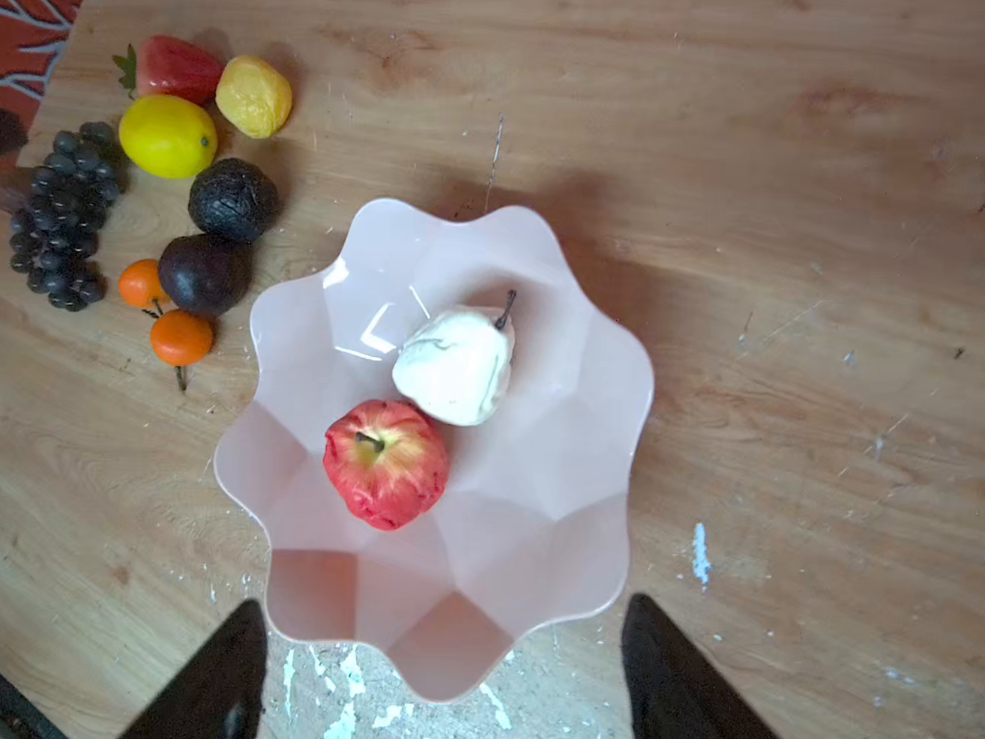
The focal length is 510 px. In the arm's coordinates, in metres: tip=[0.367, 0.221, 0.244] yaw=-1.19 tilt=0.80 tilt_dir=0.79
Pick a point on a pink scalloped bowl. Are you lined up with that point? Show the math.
Pink scalloped bowl: at (539, 545)
Spot straight below the gripper: (575, 523)
Gap right in the image ≈ -0.021 m
Gap up in the image ≈ -0.012 m
Image right, in the arm's axes = (cos(yaw), sin(yaw)) = (cos(-1.19), sin(-1.19)) = (0.372, -0.928)
Image up, in the arm's axes = (-sin(yaw), cos(yaw)) = (0.928, 0.372)
Move = gap right × image right + gap up × image up = -0.021 × (0.372, -0.928) + (-0.012) × (0.928, 0.372) = (-0.019, 0.015) m
Target = tip + move = (0.367, 0.221) + (-0.019, 0.015) = (0.348, 0.236) m
Length of the move = √((-0.019)² + 0.015²) = 0.024 m
Lined up (within 0.02 m)? 0.024 ≥ 0.02, so no
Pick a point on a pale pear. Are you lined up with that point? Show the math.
Pale pear: at (456, 365)
Spot straight below the gripper: (575, 523)
Gap right in the image ≈ -0.051 m
Gap up in the image ≈ 0.075 m
Image right, in the arm's axes = (cos(yaw), sin(yaw)) = (cos(-1.19), sin(-1.19)) = (0.372, -0.928)
Image up, in the arm's axes = (-sin(yaw), cos(yaw)) = (0.928, 0.372)
Move = gap right × image right + gap up × image up = -0.051 × (0.372, -0.928) + 0.075 × (0.928, 0.372) = (0.051, 0.075) m
Target = tip + move = (0.367, 0.221) + (0.051, 0.075) = (0.418, 0.296) m
Length of the move = √(0.051² + 0.075²) = 0.091 m
Lined up (within 0.02 m)? 0.091 ≥ 0.02, so no
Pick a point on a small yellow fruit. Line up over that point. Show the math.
Small yellow fruit: at (254, 95)
Spot straight below the gripper: (575, 523)
Gap right in the image ≈ -0.224 m
Gap up in the image ≈ 0.296 m
Image right, in the arm's axes = (cos(yaw), sin(yaw)) = (cos(-1.19), sin(-1.19)) = (0.372, -0.928)
Image up, in the arm's axes = (-sin(yaw), cos(yaw)) = (0.928, 0.372)
Move = gap right × image right + gap up × image up = -0.224 × (0.372, -0.928) + 0.296 × (0.928, 0.372) = (0.191, 0.318) m
Target = tip + move = (0.367, 0.221) + (0.191, 0.318) = (0.558, 0.539) m
Length of the move = √(0.191² + 0.318²) = 0.371 m
Lined up before the move (within 0.02 m)? 0.371 ≥ 0.02, so no
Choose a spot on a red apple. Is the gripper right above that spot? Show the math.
Red apple: at (385, 462)
Spot straight below the gripper: (575, 523)
Gap right in the image ≈ -0.093 m
Gap up in the image ≈ 0.030 m
Image right, in the arm's axes = (cos(yaw), sin(yaw)) = (cos(-1.19), sin(-1.19)) = (0.372, -0.928)
Image up, in the arm's axes = (-sin(yaw), cos(yaw)) = (0.928, 0.372)
Move = gap right × image right + gap up × image up = -0.093 × (0.372, -0.928) + 0.030 × (0.928, 0.372) = (-0.007, 0.097) m
Target = tip + move = (0.367, 0.221) + (-0.007, 0.097) = (0.360, 0.318) m
Length of the move = √((-0.007)² + 0.097²) = 0.097 m
Lined up (within 0.02 m)? 0.097 ≥ 0.02, so no
